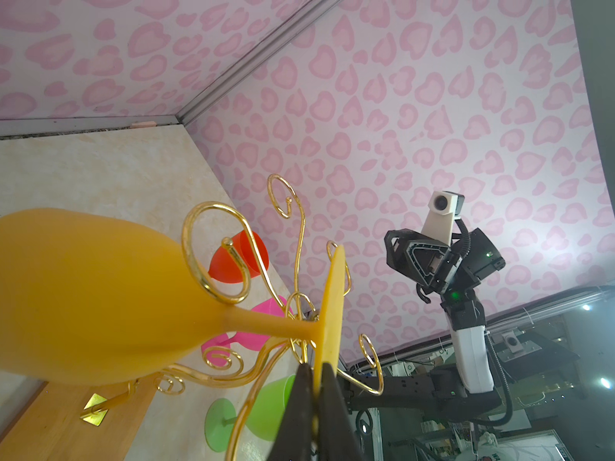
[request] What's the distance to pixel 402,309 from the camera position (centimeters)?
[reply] I'd say 91.4 cm.
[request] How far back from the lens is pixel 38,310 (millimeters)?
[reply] Its depth is about 105 mm.
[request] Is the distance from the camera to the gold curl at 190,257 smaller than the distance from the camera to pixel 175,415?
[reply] yep
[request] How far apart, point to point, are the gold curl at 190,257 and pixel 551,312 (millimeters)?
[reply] Close to 1076 mm.
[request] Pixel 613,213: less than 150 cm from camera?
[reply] yep
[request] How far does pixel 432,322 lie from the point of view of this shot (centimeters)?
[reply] Roughly 91.4 cm.
